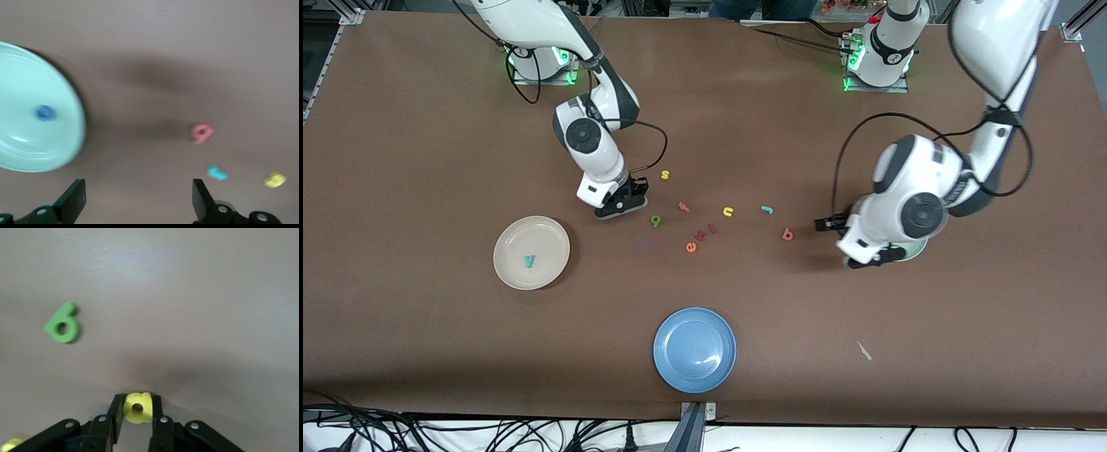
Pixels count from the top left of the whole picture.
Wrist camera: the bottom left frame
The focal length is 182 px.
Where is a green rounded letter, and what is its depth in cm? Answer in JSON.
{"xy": [62, 325], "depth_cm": 15.6}
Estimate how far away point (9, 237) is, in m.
0.150
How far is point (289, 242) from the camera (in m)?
0.138
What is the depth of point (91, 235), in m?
0.146
